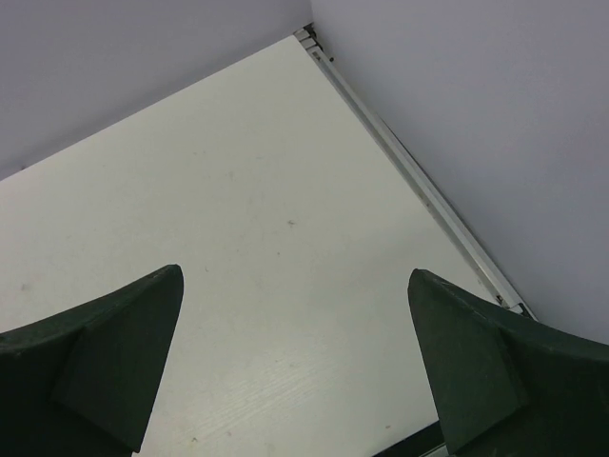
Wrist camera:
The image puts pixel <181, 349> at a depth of 515 millimetres.
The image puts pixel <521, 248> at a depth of 468 millimetres.
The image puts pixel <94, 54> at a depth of 631 millimetres.
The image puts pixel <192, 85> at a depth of 737 millimetres.
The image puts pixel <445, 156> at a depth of 527 millimetres.
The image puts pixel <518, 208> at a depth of 443 millimetres.
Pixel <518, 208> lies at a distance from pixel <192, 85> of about 615 millimetres.
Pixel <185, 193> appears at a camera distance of 627 millimetres.
